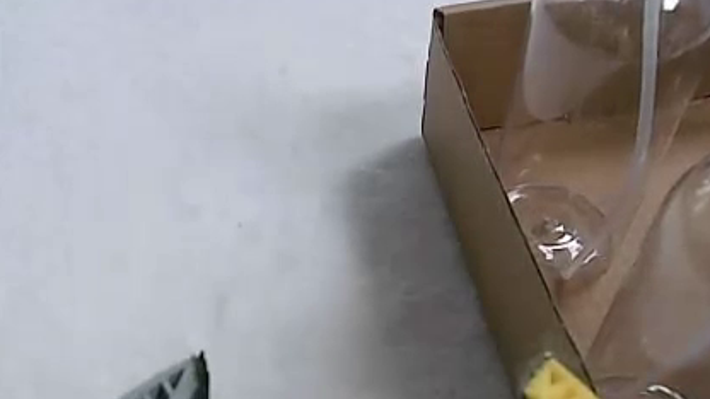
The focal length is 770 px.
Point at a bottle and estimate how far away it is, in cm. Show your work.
Position in the image: (627, 9)
Edge pixels: (532, 7), (700, 69)
Apparent size = sqrt((700 - 532)**2 + (69 - 7)**2) = 179 px
Actual size ~ 4.3 cm
Depth = focal length * actual size / apparent size = 770 * 4.3 / 179 = 18.5 cm
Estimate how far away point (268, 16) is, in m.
0.364
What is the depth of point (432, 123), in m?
0.283
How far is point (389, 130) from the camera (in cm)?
30.8
